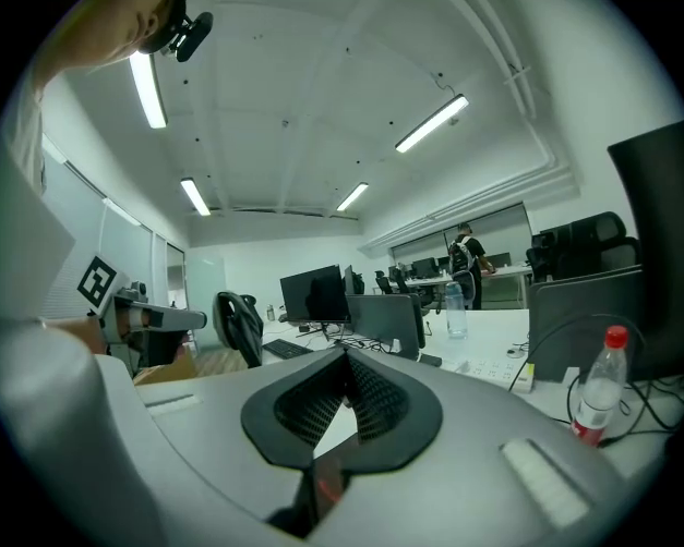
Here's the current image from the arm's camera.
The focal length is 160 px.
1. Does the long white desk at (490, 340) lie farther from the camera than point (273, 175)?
Nope.
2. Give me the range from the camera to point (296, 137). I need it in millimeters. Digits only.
1994
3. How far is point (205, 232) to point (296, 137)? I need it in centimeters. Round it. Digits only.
320
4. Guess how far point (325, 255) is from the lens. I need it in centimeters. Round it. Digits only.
468
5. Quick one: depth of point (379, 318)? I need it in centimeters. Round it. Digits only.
77
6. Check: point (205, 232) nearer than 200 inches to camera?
Yep.
